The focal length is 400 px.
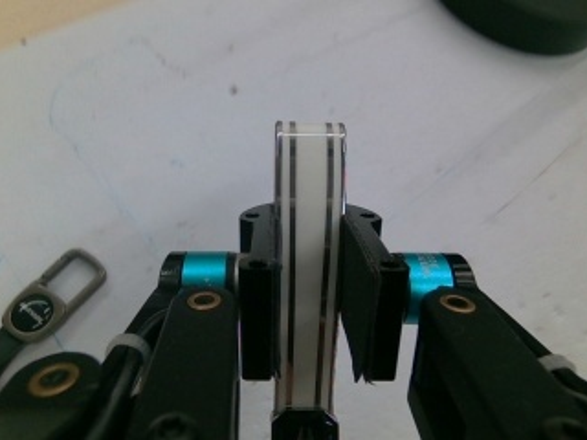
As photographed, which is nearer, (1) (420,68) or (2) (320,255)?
(2) (320,255)

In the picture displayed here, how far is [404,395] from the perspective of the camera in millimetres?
181

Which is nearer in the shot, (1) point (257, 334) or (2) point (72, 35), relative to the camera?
(1) point (257, 334)

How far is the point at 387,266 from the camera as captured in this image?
0.076 metres

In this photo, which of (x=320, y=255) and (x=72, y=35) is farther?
(x=72, y=35)

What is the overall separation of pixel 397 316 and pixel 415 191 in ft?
0.530

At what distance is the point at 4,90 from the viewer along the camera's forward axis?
0.202m

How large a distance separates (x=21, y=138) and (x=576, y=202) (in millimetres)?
313

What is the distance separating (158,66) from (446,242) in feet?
0.622

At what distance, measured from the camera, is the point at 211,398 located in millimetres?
48

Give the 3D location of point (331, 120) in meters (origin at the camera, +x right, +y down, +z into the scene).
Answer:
(0.022, -0.058, 0.235)

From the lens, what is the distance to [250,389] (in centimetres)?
16.8

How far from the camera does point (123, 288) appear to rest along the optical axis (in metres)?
0.174

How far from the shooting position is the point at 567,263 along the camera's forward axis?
0.227m

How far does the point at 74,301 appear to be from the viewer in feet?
0.537

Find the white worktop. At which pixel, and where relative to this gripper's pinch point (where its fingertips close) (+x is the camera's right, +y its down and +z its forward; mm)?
[107,138], offset (-100, -50, 88)

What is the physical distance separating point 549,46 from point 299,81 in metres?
0.182

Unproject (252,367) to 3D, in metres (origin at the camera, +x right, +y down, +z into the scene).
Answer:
(-0.008, 0.030, 0.080)
